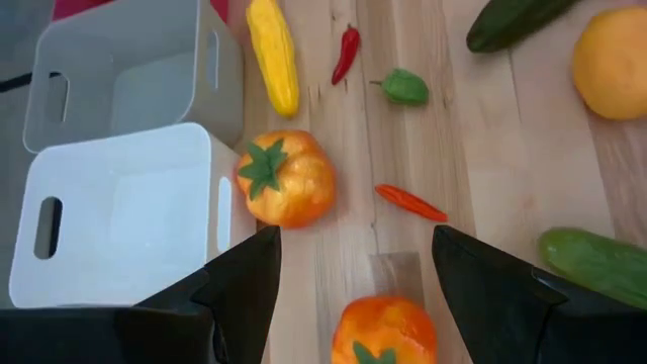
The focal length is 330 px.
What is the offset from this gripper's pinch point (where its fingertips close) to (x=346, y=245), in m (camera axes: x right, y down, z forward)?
(0.006, 0.031, 0.167)

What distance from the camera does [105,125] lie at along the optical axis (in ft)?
1.271

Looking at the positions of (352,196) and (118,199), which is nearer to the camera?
(352,196)

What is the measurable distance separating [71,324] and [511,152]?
27.8 centimetres

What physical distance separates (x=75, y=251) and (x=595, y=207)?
1.471ft

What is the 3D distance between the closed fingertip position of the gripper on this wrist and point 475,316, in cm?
4.2

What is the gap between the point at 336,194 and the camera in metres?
0.288

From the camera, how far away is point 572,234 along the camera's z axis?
0.705ft

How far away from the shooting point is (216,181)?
243mm

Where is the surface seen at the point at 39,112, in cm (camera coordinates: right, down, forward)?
(-28.8, -7.3, 32.6)

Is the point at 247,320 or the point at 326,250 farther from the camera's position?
the point at 326,250

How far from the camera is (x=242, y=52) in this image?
0.346 m

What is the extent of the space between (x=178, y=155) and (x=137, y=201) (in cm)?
9.1

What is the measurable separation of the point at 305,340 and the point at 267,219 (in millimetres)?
108

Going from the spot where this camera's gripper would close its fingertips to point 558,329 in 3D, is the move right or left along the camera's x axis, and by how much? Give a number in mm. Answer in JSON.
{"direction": "right", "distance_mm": 30}

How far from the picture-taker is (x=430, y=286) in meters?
0.250

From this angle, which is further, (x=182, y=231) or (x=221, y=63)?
(x=182, y=231)

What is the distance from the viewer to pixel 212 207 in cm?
23.6

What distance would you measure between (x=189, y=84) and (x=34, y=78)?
14.7 cm

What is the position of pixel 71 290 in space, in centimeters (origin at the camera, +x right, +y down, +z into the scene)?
(-24.3, 10.0, 30.8)

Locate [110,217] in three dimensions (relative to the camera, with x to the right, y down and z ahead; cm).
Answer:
(-23.5, 3.5, 35.4)

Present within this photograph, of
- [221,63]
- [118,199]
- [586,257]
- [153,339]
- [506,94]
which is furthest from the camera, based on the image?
[118,199]

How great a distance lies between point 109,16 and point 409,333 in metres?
0.387

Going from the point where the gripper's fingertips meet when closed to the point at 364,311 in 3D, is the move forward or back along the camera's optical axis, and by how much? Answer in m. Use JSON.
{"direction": "forward", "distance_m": 0.106}

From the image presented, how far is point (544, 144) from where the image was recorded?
0.805 feet

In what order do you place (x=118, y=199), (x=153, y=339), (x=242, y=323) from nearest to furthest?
(x=153, y=339)
(x=242, y=323)
(x=118, y=199)

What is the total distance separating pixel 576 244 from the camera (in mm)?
209
